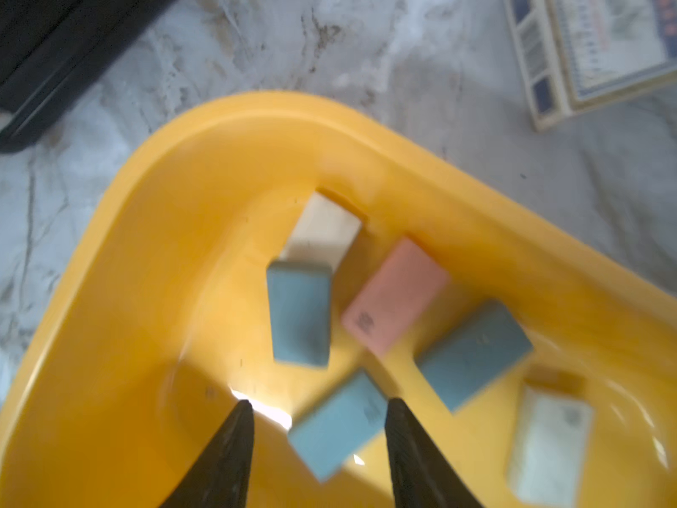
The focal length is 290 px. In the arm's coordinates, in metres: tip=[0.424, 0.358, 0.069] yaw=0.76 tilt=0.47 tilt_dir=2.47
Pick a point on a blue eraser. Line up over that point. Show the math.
Blue eraser: pixel (338, 429)
Going straight down, the gripper lands at: (329, 370)
Error right in the picture: about 0.005 m
Error up in the picture: about -0.020 m
Picture right, in the arm's axes = (cos(yaw), sin(yaw)) = (cos(0.76), sin(0.76)) = (0.725, 0.689)
Picture up, in the arm's axes = (-sin(yaw), cos(yaw)) = (-0.689, 0.725)
Move = error right * picture right + error up * picture up = 0.005 * (0.725, 0.689) + (-0.020) * (-0.689, 0.725) = (0.017, -0.011) m
Target = tip + move = (0.424, 0.358) + (0.017, -0.011) = (0.441, 0.347) m
Length of the move = sqrt(0.017^2 + (-0.011)^2) = 0.02025 m
Lined up already (within 0.02 m)? 0.02025 >= 0.02, so no
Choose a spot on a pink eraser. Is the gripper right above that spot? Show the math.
Pink eraser: pixel (396, 299)
Going straight down, the gripper lands at: (329, 370)
Error right in the picture: about 0.028 m
Error up in the picture: about 0.033 m
Picture right, in the arm's axes = (cos(yaw), sin(yaw)) = (cos(0.76), sin(0.76)) = (0.725, 0.689)
Picture up, in the arm's axes = (-sin(yaw), cos(yaw)) = (-0.689, 0.725)
Move = error right * picture right + error up * picture up = 0.028 * (0.725, 0.689) + 0.033 * (-0.689, 0.725) = (-0.002, 0.043) m
Target = tip + move = (0.424, 0.358) + (-0.002, 0.043) = (0.422, 0.401) m
Length of the move = sqrt((-0.002)^2 + 0.043^2) = 0.043 m
Lined up (within 0.02 m)? 0.043 >= 0.02, so no
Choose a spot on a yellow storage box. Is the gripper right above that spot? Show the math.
Yellow storage box: pixel (118, 263)
Going straight down, the gripper lands at: (329, 370)
Error right in the picture: about -0.056 m
Error up in the picture: about 0.047 m
Picture right, in the arm's axes = (cos(yaw), sin(yaw)) = (cos(0.76), sin(0.76)) = (0.725, 0.689)
Picture up, in the arm's axes = (-sin(yaw), cos(yaw)) = (-0.689, 0.725)
Move = error right * picture right + error up * picture up = -0.056 * (0.725, 0.689) + 0.047 * (-0.689, 0.725) = (-0.073, -0.005) m
Target = tip + move = (0.424, 0.358) + (-0.073, -0.005) = (0.351, 0.353) m
Length of the move = sqrt((-0.073)^2 + (-0.005)^2) = 0.073 m
Lined up (within 0.02 m)? 0.073 >= 0.02, so no
